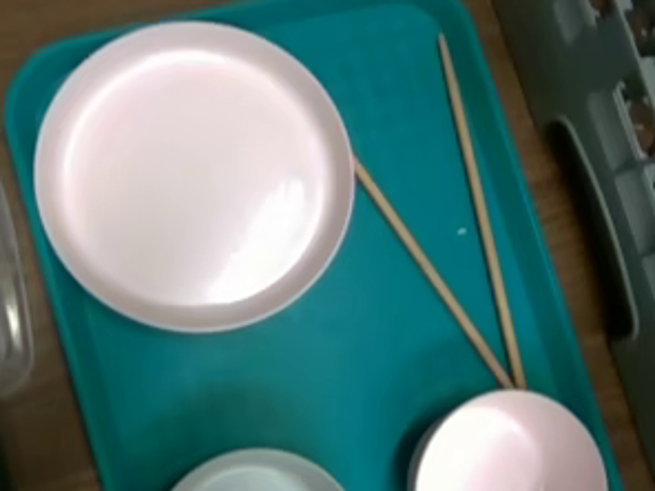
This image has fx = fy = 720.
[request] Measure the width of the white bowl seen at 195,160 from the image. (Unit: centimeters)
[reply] 18.5 centimeters
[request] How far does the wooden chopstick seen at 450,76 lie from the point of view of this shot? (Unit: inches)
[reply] 18.7 inches
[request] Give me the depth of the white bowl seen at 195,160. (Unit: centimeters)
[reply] 43.9 centimeters
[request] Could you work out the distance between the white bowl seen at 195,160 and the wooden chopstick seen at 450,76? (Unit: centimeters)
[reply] 17.8 centimeters
